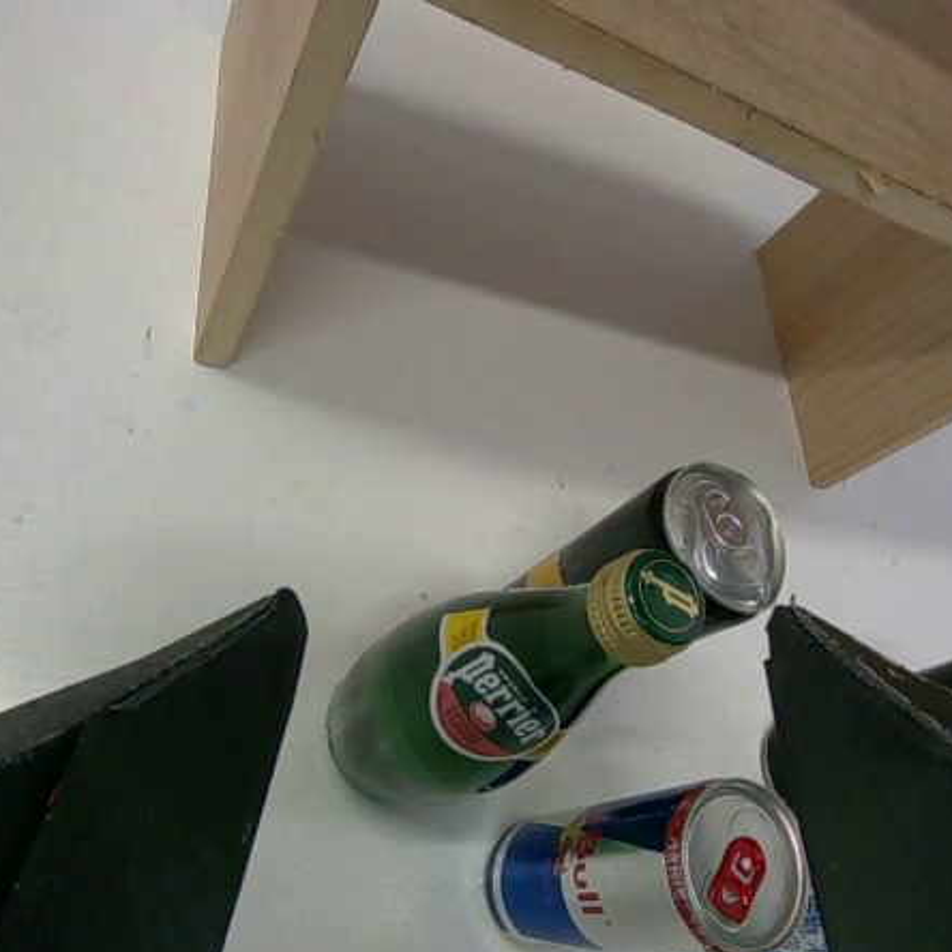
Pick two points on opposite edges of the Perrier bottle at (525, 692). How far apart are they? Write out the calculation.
Real size ≈ 5.2 cm
Edges: (474, 594), (554, 745)
Size in the image = sqrt((554 - 474)^2 + (745 - 594)^2) = 171 px
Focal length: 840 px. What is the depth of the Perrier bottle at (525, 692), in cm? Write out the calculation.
Distance from the camera = focal length * real size / size in the image = 840 * 5.2 / 171 = 25.5 cm
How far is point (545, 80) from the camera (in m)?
0.579
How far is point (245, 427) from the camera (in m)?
0.367
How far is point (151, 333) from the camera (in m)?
0.360
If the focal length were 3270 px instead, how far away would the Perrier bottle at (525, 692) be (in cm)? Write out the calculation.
Distance from the camera = focal length * real size / size in the image = 3270 * 5.2 / 171 = 99.4 cm
